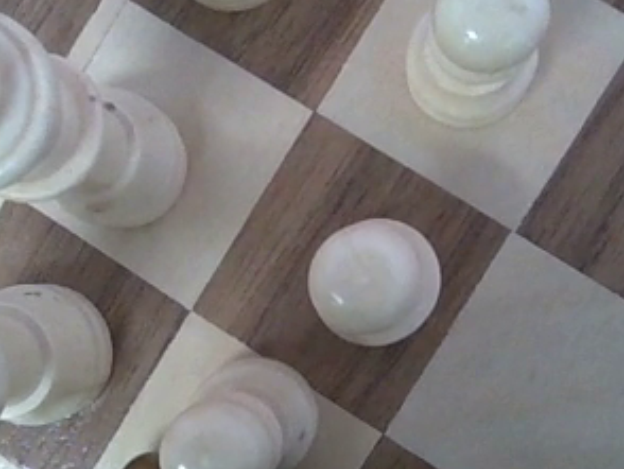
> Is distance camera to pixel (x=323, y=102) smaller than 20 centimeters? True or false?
true
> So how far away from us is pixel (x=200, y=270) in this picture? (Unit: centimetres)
about 10.9 centimeters
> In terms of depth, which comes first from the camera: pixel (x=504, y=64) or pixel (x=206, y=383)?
pixel (x=504, y=64)
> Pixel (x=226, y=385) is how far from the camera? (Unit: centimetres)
about 10.0 centimeters
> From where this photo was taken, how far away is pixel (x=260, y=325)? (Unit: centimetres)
about 10.8 centimeters
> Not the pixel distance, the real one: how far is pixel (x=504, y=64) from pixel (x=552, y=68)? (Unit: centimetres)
about 2.6 centimeters
